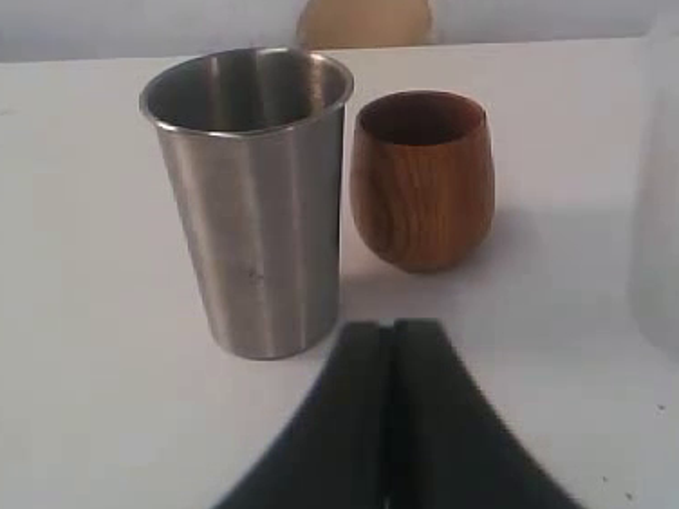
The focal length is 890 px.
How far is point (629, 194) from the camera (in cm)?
53.0
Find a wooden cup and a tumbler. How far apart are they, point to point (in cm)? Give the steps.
Wooden cup: at (421, 177), depth ≈ 42.9 cm
Tumbler: at (253, 203), depth ≈ 35.1 cm
Difference in the image plane ≈ 7.1 cm
Depth difference = 42.9 - 35.1 = 7.8 cm
Distance = sqrt(difference in the image plane^2 + depth difference^2) = sqrt(7.1^2 + 7.8^2) = 10.5 cm
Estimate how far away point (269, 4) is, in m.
0.742
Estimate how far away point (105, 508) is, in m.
0.338
